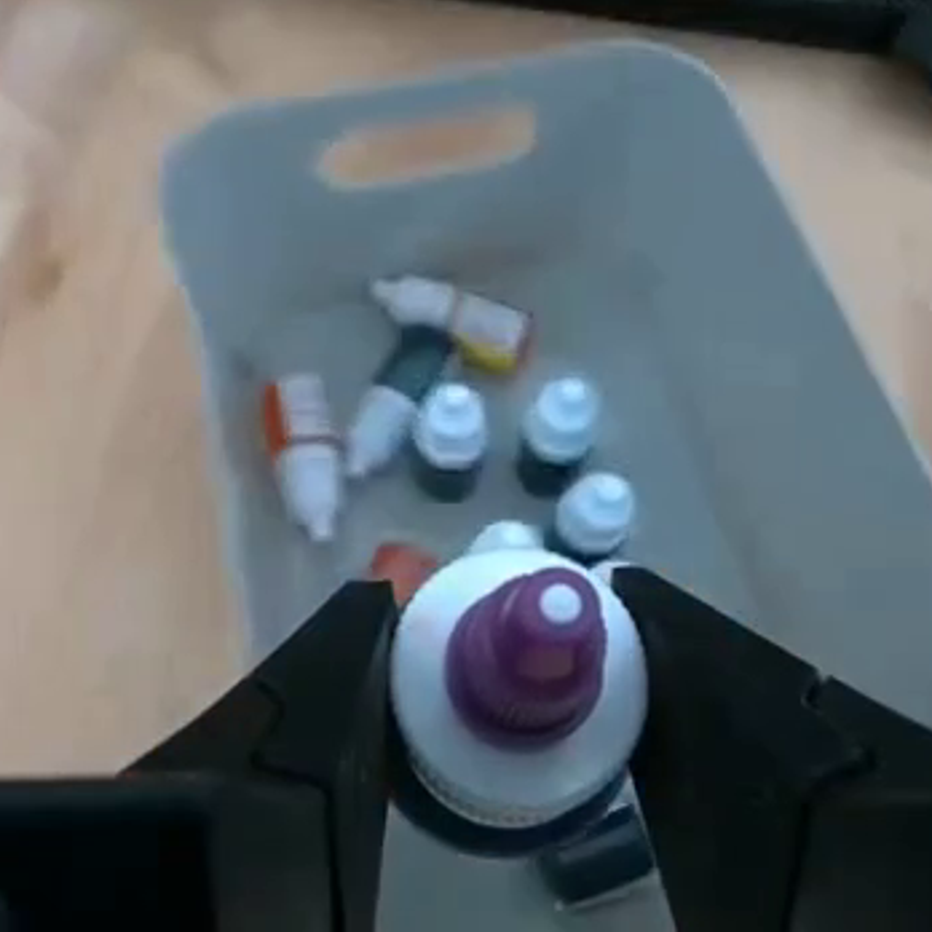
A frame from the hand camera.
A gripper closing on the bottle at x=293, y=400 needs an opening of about 18 mm.
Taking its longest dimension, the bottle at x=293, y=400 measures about 48 mm.
